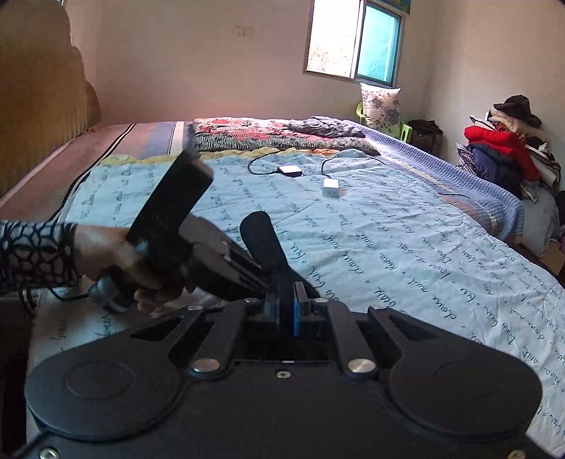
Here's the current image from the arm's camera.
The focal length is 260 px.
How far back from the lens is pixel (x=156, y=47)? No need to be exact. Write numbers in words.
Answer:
One hundred fifty-four centimetres
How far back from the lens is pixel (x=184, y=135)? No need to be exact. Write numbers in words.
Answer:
One hundred twenty centimetres
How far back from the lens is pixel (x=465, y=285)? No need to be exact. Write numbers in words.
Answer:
Thirty-four centimetres
